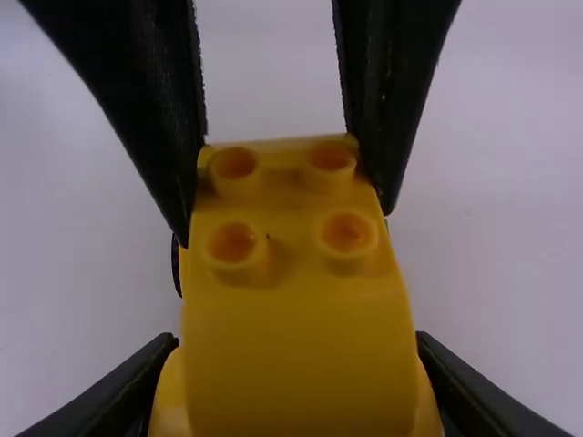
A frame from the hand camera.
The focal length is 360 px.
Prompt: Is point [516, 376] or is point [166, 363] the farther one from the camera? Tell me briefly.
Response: Farther: point [516, 376]

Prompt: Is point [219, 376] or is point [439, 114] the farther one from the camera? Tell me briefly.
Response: Farther: point [439, 114]

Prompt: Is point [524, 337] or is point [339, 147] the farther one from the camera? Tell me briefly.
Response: Farther: point [524, 337]

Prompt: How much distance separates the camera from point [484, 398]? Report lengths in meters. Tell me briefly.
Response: 0.060 metres or so.

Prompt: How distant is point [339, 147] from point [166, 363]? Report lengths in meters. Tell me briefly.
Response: roughly 0.061 metres

